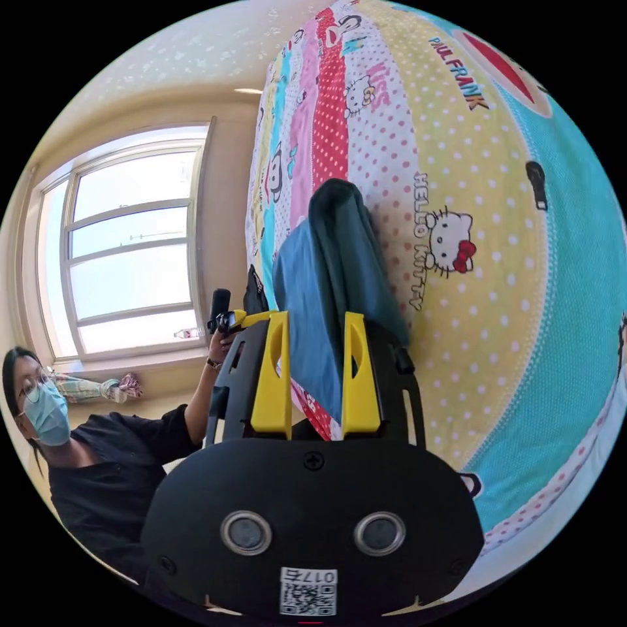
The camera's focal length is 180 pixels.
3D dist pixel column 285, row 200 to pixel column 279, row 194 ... 58 mm
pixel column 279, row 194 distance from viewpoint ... 443 mm
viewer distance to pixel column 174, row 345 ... 1302 mm
